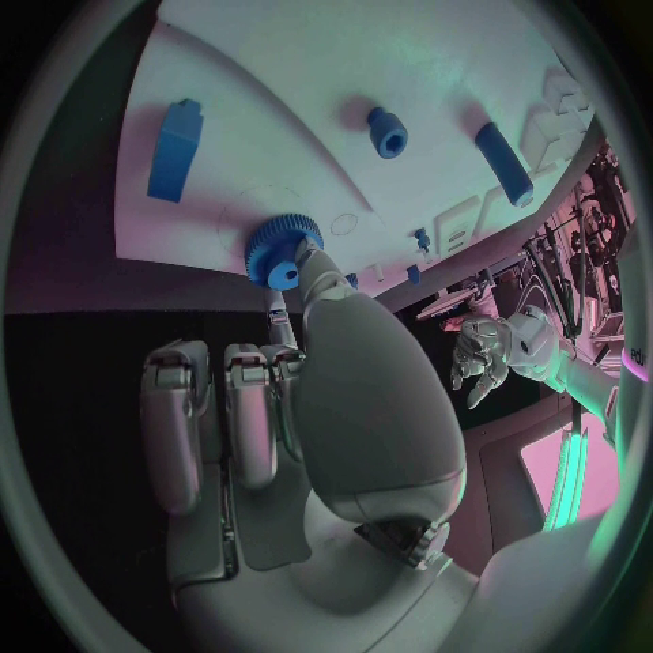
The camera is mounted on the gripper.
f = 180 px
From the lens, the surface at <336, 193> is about 10.4 cm away.
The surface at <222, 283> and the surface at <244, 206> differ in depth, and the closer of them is the surface at <244, 206>.
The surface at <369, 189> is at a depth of 9.2 cm.
